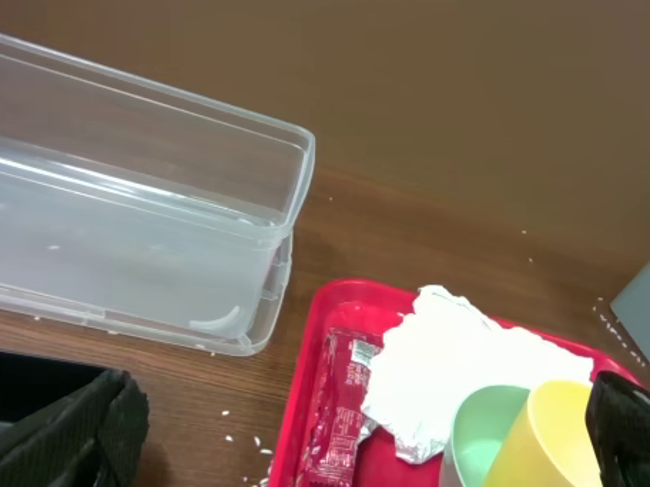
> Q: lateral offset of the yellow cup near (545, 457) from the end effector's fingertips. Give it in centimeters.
right 8.0 cm
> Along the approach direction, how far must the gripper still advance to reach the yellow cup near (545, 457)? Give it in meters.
about 0.070 m
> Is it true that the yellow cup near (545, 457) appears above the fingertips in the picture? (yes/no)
no
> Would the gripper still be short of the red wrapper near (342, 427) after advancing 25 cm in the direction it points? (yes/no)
no
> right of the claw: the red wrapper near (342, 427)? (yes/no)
no
